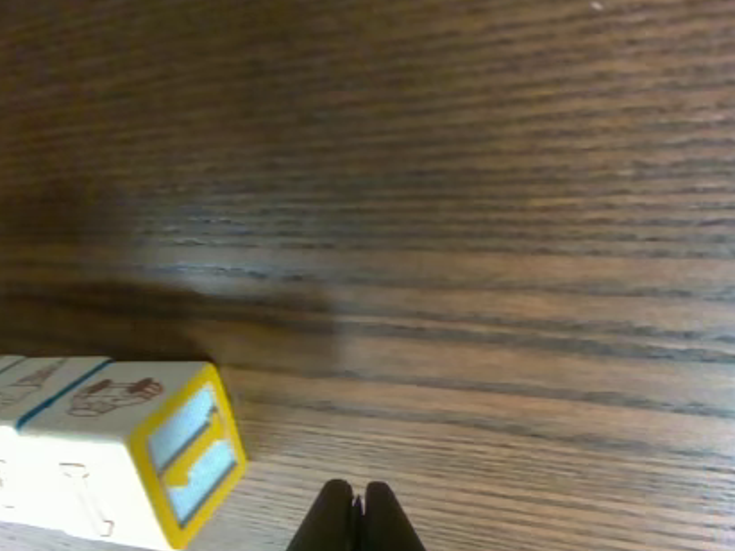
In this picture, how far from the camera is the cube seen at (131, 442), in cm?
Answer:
Roughly 10.9 centimeters from the viewpoint.
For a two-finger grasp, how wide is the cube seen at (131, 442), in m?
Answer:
0.045 meters, roughly.
